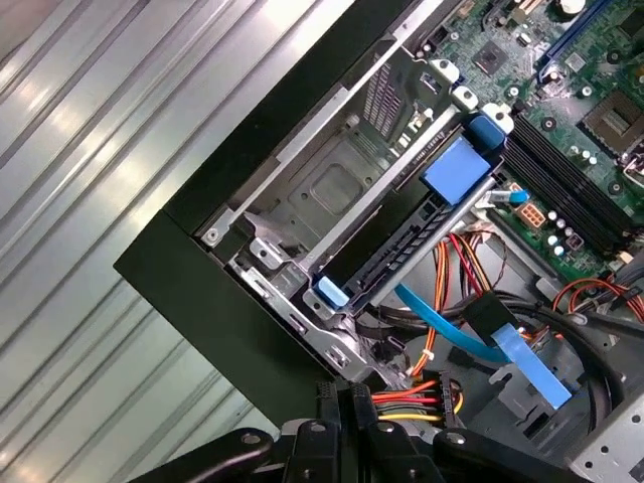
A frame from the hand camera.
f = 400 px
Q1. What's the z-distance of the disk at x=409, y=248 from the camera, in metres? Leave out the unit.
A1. 0.202

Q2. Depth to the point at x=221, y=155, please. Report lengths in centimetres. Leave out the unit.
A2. 17.7

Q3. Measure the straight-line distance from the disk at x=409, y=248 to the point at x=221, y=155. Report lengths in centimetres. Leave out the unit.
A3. 10.1

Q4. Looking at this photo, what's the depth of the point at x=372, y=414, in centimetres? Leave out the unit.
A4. 12.0

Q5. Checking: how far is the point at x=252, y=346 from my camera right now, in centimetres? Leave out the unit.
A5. 17.9

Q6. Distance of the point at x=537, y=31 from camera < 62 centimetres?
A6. yes

